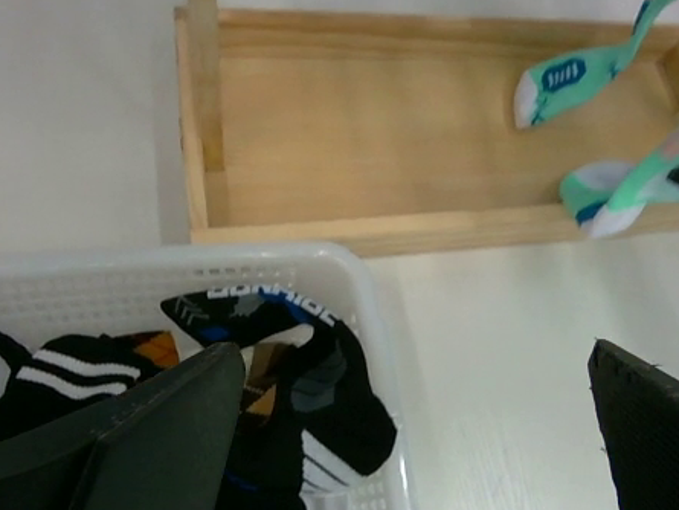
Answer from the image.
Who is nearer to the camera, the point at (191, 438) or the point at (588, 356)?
point at (191, 438)
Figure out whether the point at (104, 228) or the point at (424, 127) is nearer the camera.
point at (104, 228)
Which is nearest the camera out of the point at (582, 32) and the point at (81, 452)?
point at (81, 452)
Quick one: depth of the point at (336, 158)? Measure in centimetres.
57.1
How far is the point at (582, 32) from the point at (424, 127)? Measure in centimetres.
21.3
